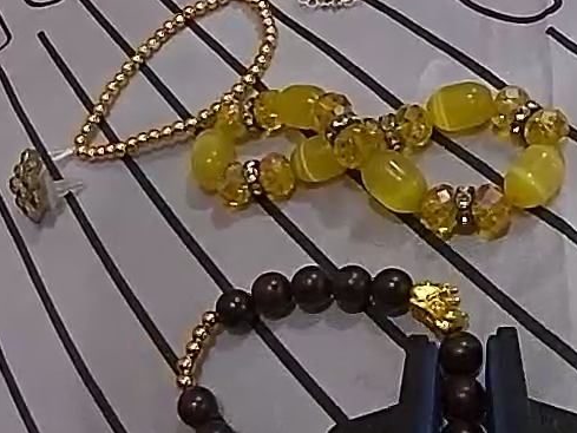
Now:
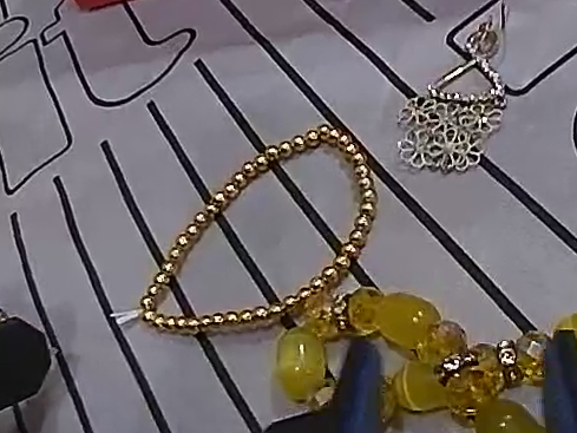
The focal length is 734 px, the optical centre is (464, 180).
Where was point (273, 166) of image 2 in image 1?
[189, 23]
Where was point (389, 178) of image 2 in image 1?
[287, 18]
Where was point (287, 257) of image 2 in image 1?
[200, 85]
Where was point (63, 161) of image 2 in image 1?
[3, 53]
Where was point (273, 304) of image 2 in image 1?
[188, 119]
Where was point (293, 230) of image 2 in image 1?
[205, 65]
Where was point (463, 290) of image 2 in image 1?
[350, 88]
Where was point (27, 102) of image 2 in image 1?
out of view
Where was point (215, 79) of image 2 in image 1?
out of view
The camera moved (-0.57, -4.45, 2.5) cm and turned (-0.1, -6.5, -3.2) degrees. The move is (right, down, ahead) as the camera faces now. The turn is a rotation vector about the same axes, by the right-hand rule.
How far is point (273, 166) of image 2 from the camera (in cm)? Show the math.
Same point in image 1: (189, 23)
Lens distortion: too large to triangulate
Depth ≈ 17.5 cm
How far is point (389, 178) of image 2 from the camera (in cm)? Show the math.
Same point in image 1: (287, 18)
Lens distortion: too large to triangulate
Depth ≈ 16.5 cm
